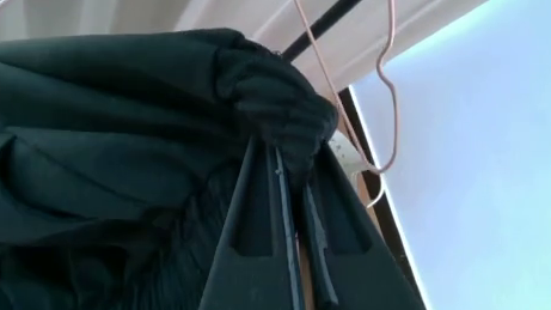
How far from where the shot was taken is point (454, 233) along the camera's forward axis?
61.20 inches

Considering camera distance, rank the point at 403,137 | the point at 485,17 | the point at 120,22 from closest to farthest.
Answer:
the point at 120,22, the point at 485,17, the point at 403,137

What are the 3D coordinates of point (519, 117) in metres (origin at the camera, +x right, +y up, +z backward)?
(0.801, 0.122, -1.304)

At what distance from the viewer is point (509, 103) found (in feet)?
4.320

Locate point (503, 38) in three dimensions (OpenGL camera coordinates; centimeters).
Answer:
(74.5, 38.0, -129.4)

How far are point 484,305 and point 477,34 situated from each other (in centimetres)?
101.4

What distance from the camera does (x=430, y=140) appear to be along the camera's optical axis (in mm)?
1561

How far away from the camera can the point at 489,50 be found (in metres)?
1.335

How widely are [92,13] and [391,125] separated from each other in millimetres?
1290

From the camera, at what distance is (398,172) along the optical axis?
1700 millimetres

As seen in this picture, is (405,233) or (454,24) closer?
(454,24)

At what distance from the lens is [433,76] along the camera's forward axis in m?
1.503

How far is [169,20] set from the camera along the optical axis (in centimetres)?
82.5

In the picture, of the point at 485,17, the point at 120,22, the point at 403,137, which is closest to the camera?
the point at 120,22

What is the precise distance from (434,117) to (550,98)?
0.384 m

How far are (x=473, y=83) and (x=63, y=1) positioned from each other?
4.251 feet

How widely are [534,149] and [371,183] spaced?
669 millimetres

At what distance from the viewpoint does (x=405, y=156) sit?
166.1 centimetres

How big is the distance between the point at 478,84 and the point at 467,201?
0.436 m

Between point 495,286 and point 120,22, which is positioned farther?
point 495,286

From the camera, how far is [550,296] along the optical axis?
1329 mm

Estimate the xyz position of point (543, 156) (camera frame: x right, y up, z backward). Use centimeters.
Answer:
(85.9, -0.4, -127.3)

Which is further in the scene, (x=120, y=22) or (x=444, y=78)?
(x=444, y=78)
